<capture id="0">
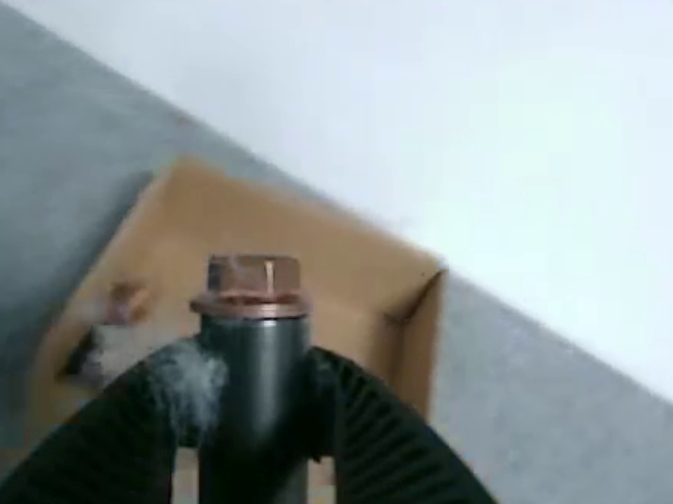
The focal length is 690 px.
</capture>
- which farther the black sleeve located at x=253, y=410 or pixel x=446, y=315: pixel x=446, y=315
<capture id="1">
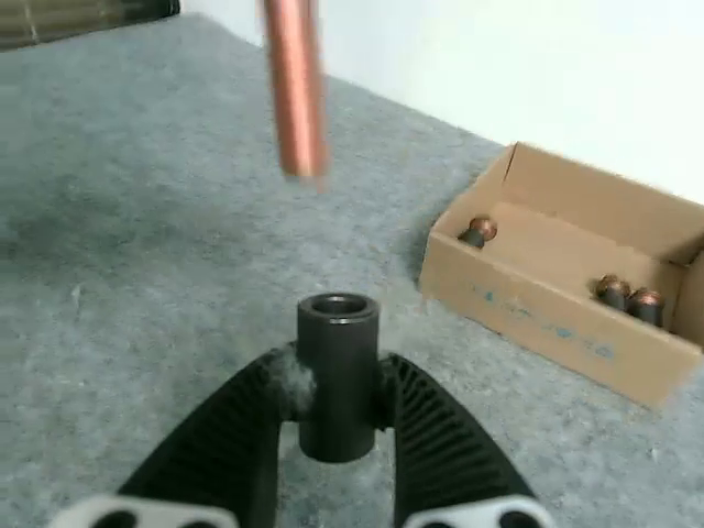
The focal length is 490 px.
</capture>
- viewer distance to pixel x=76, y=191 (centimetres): 36.7
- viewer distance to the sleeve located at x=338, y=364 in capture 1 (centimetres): 10.4
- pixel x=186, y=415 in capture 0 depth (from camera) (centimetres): 10.9
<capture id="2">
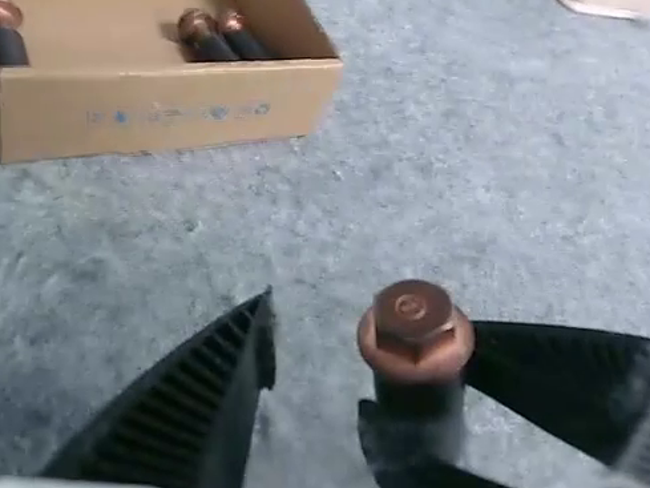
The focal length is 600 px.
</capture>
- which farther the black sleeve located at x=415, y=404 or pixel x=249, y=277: pixel x=249, y=277
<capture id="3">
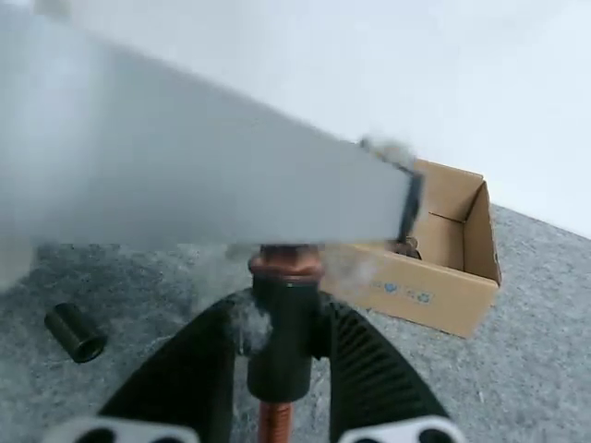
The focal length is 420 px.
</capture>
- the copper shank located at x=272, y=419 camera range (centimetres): 11.1
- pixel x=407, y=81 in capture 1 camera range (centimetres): 52.1
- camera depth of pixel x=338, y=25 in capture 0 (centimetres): 39.7
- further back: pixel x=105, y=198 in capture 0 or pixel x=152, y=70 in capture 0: pixel x=152, y=70 in capture 0
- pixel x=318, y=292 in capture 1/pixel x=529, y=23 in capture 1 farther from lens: pixel x=529, y=23 in capture 1
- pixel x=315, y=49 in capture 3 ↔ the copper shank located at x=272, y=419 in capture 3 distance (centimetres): 42.6
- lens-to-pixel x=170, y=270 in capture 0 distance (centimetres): 36.8
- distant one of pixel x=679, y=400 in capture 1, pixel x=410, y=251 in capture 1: pixel x=410, y=251 in capture 1
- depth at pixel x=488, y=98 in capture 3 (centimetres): 39.6
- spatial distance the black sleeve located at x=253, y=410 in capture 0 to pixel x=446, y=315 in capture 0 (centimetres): 32.1
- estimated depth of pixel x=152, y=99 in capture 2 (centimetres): 24.0
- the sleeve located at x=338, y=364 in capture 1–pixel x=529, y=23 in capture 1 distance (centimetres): 41.6
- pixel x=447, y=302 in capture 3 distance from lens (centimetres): 26.4
